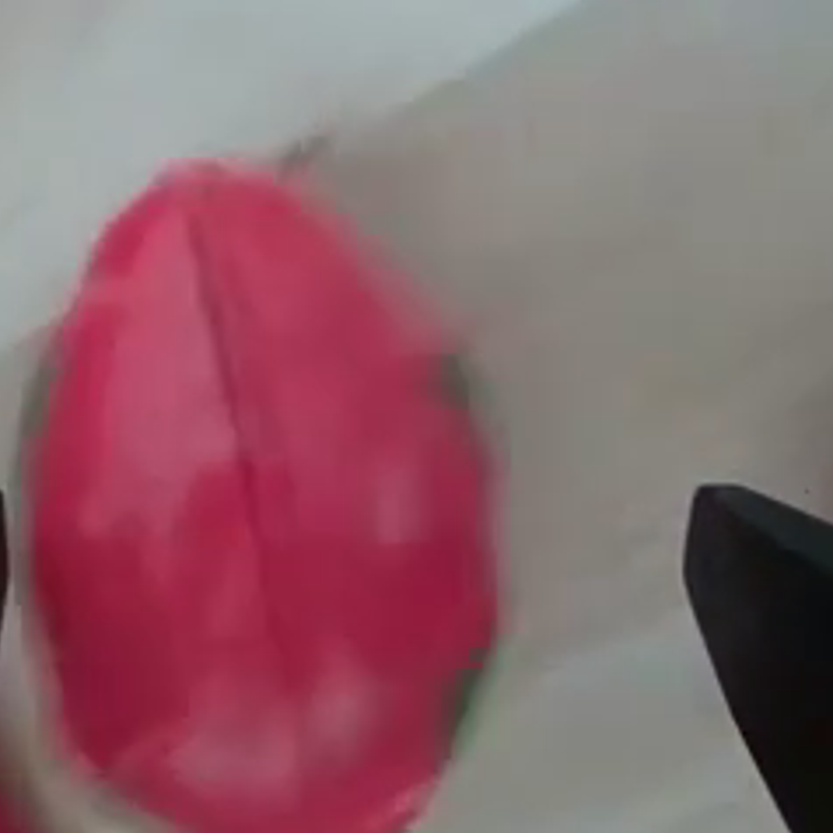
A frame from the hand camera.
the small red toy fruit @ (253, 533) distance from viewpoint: 3.9 in
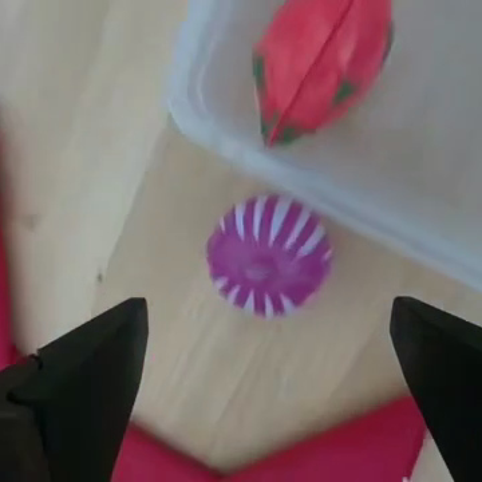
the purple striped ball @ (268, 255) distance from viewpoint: 7.0 in
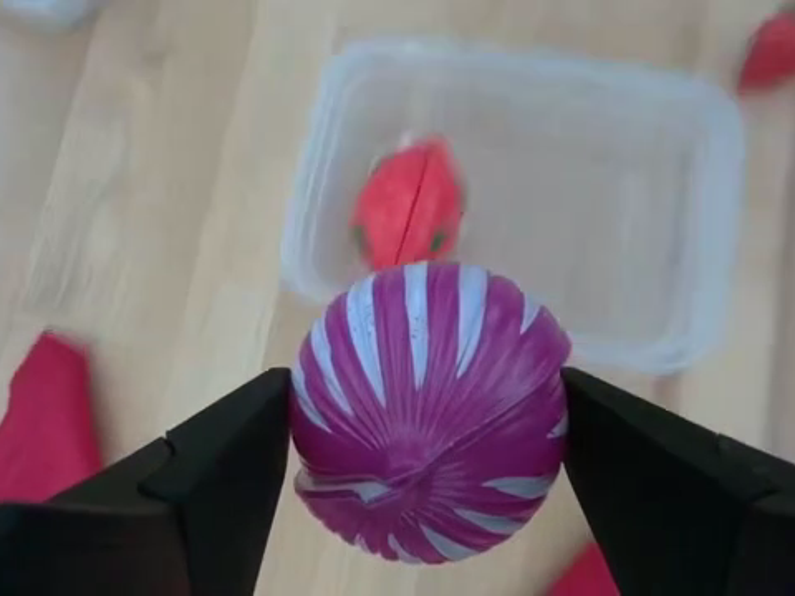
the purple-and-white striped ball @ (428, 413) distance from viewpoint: 3.4 in
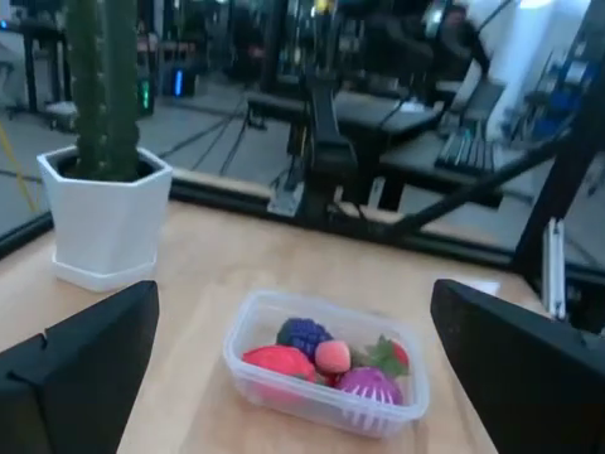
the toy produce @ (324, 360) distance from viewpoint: 14.2 in
